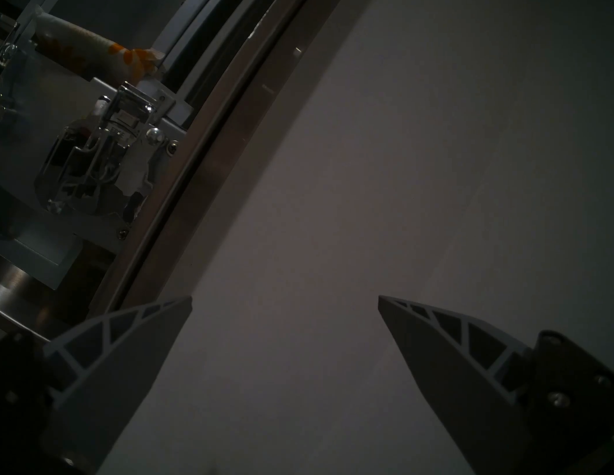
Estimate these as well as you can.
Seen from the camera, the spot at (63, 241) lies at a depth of 182 millimeters.
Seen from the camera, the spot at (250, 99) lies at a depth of 225 millimeters.
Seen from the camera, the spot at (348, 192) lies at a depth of 274 millimeters.
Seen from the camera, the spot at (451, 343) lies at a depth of 78 millimeters.
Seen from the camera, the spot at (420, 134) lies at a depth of 288 millimeters.
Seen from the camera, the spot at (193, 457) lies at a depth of 279 millimeters.
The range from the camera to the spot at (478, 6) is 287 millimeters.
